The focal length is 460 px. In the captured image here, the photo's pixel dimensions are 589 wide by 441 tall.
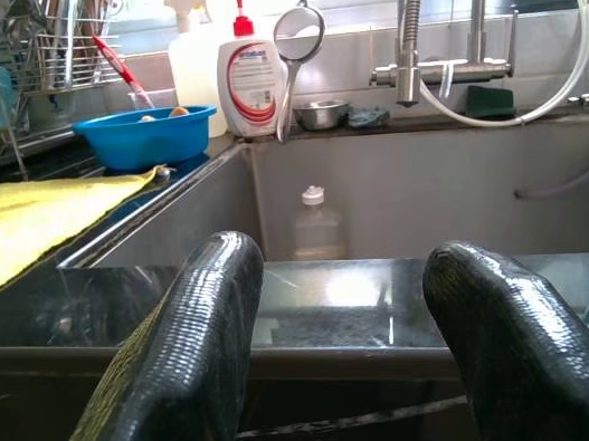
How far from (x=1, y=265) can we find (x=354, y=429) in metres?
0.239

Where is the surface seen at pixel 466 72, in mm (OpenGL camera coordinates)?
(228, 197, -583)

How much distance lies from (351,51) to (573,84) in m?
0.303

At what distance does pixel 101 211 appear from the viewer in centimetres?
37.2

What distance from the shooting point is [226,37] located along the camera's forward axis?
62.9cm

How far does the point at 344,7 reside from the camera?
709mm

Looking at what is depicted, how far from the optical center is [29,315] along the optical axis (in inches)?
9.19

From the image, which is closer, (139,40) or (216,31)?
(216,31)

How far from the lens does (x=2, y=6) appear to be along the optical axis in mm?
542

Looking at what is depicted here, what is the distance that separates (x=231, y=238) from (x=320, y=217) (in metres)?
0.518

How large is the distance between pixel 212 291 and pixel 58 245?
293 mm

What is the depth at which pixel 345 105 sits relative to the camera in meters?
0.636

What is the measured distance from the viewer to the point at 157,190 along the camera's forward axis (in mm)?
428

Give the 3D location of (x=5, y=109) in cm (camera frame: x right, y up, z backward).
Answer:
(-34.9, 13.4, -55.9)

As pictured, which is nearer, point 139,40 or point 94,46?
point 94,46

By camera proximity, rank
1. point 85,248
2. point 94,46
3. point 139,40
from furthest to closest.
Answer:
1. point 139,40
2. point 94,46
3. point 85,248

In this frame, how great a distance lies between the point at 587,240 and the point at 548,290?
67.5cm

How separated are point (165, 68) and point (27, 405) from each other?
58.2 centimetres

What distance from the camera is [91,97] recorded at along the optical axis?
70.0 centimetres

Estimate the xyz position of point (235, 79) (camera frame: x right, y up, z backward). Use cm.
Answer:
(-8.2, 19.6, -62.9)

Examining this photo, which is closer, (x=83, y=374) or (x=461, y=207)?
(x=83, y=374)

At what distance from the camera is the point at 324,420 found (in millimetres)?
184

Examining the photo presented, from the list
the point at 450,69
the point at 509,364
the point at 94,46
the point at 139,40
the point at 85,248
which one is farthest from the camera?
the point at 139,40
